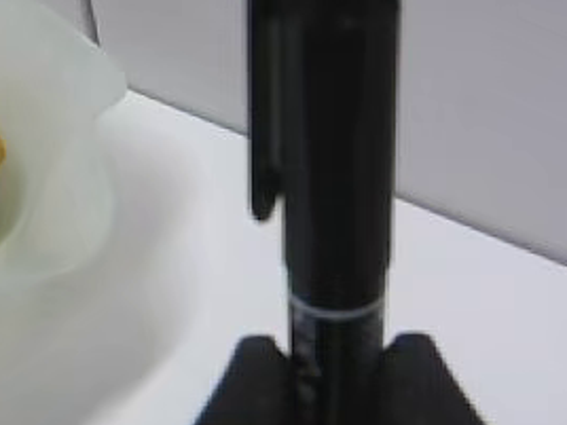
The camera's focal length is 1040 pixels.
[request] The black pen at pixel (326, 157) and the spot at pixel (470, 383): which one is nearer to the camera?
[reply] the black pen at pixel (326, 157)
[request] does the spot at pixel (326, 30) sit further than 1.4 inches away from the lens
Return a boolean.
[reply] true
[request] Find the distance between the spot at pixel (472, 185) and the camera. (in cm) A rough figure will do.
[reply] 33 centimeters
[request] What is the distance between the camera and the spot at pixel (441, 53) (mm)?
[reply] 304 millimeters
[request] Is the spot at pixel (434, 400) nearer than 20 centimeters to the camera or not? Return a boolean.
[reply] true
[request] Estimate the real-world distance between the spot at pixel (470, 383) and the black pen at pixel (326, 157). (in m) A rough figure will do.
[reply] 0.20 meters
